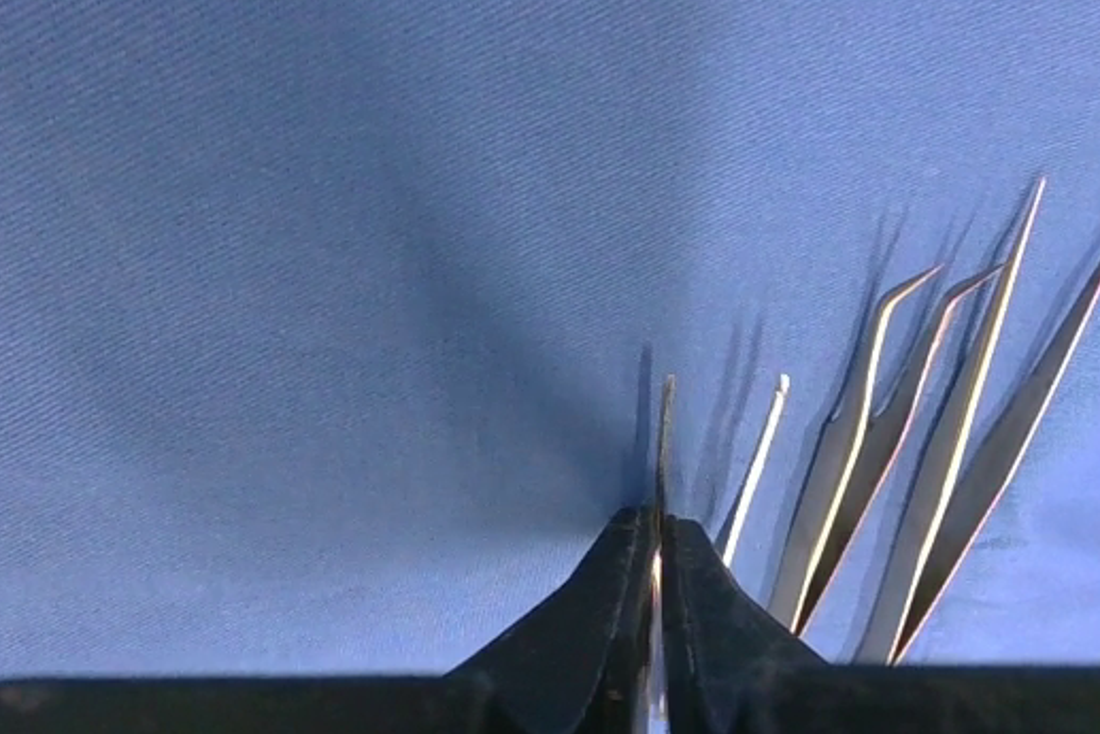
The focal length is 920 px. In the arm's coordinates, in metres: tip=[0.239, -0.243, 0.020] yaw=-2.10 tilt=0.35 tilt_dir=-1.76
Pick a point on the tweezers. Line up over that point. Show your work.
Tweezers: at (858, 437)
Where the gripper would land: (645, 516)
Offset right in the picture ≈ 0.035 m
Offset up in the picture ≈ 0.012 m
Picture right, in the arm's axes = (cos(yaw), sin(yaw)) = (cos(-2.10), sin(-2.10)) = (-0.505, -0.863)
Picture up, in the arm's axes = (-sin(yaw), cos(yaw)) = (0.863, -0.505)
Move = offset right * picture right + offset up * picture up = 0.035 * (-0.505, -0.863) + 0.012 * (0.863, -0.505) = (-0.007, -0.036) m
Goal = tip + move = (0.239, -0.243) + (-0.007, -0.036) = (0.232, -0.279) m
Length of the move = sqrt((-0.007)^2 + (-0.036)^2) = 0.037 m
Lined up to begin with (within 0.02 m)? 0.037 >= 0.02, so no
